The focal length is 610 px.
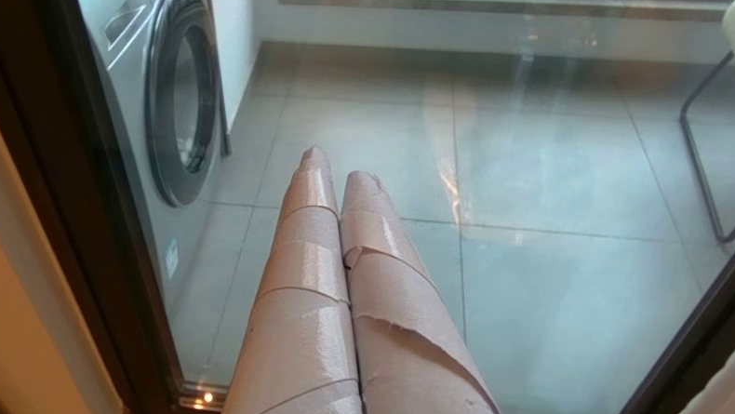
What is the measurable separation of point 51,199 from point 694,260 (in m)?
0.829

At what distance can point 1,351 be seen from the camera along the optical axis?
2.672ft

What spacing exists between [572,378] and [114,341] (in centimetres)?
79.0

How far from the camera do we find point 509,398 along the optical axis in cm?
114.6

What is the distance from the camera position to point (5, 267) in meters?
0.663

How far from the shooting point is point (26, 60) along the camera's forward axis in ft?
1.829

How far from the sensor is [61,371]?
2.809 feet

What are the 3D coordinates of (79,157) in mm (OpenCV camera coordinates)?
(-331, -57, 651)

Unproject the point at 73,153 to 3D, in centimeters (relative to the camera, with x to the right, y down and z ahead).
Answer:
(-33.5, -6.1, 64.6)

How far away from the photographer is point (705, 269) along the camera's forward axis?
84.3 cm

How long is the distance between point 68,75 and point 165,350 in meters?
0.597

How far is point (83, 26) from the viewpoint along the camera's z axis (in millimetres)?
558

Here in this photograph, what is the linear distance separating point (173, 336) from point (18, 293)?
1.213ft

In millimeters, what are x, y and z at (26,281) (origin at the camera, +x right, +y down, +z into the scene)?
(-434, 94, 702)

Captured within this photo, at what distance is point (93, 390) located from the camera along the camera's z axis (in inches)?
38.57

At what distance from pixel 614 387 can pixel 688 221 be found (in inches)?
15.92

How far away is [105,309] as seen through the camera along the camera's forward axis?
889 mm

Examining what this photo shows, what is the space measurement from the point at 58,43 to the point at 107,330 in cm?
55.0
